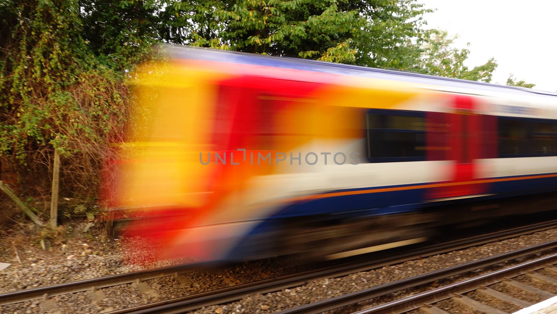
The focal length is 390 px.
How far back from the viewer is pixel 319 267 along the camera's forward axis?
589 cm

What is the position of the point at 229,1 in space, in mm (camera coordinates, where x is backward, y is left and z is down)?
(-10766, 1355, -4311)

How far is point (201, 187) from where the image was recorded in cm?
430

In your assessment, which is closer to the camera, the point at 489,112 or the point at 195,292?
the point at 195,292

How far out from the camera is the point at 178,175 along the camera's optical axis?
4.29 m

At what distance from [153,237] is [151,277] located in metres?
1.34

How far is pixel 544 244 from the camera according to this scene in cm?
655

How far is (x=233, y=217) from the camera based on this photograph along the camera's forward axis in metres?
4.42

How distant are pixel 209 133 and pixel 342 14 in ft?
25.5

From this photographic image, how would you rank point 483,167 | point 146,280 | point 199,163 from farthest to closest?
1. point 483,167
2. point 146,280
3. point 199,163

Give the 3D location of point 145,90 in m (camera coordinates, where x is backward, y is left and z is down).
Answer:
(-5.41, 1.85, -0.92)

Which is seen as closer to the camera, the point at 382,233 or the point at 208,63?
the point at 208,63

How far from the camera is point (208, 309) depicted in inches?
174

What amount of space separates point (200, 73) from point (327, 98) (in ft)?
5.32

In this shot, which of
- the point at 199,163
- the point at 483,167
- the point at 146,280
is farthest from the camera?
the point at 483,167

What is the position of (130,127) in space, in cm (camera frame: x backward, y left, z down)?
(-751, 286, -57)

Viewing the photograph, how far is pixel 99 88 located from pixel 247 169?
4.95 meters

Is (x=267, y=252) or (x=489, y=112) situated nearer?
(x=267, y=252)

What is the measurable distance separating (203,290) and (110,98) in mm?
4746

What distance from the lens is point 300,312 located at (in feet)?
13.8

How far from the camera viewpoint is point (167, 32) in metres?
11.1

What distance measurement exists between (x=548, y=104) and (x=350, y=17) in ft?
17.3

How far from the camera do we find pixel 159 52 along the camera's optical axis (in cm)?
712
